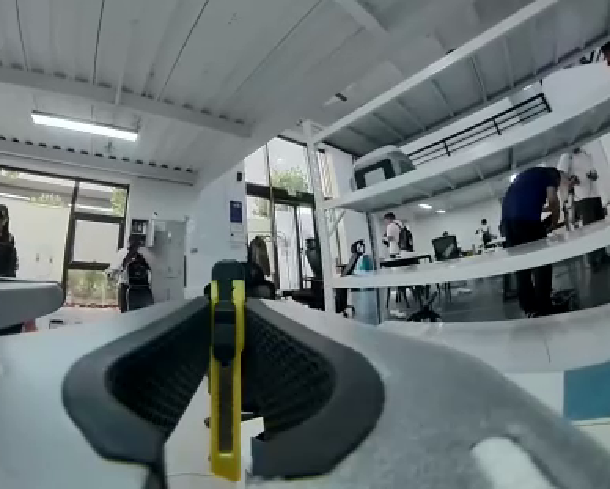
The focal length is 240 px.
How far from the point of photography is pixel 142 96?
1638 mm

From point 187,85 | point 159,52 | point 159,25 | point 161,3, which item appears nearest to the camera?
point 161,3

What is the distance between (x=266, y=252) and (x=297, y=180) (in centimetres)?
239.9

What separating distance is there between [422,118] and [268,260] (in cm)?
391.0

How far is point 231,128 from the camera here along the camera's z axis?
7.952 feet

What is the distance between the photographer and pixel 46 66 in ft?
2.790

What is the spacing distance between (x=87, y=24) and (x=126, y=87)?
30.13 inches

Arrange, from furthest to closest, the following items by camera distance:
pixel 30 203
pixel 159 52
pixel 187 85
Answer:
pixel 30 203, pixel 187 85, pixel 159 52

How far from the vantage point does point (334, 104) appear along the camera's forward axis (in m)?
5.285

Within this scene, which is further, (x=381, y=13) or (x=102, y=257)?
(x=102, y=257)

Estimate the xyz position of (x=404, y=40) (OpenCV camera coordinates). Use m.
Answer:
(0.866, -1.426, 1.392)

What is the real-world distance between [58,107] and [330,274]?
10.416 ft

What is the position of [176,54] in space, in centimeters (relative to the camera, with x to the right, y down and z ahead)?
(-96.3, -152.6, 131.4)

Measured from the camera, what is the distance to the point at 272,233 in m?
5.289

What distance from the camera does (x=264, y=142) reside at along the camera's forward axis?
2.601 m

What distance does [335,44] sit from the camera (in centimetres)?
161.3

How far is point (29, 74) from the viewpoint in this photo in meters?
0.784

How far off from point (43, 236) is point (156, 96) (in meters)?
2.863

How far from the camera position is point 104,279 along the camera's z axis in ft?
9.512

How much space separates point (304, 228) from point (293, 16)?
4.952 metres

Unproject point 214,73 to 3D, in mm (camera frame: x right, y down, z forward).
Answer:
(-738, -1521, 1643)

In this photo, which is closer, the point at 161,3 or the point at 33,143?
the point at 161,3

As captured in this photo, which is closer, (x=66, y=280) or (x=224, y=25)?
(x=224, y=25)
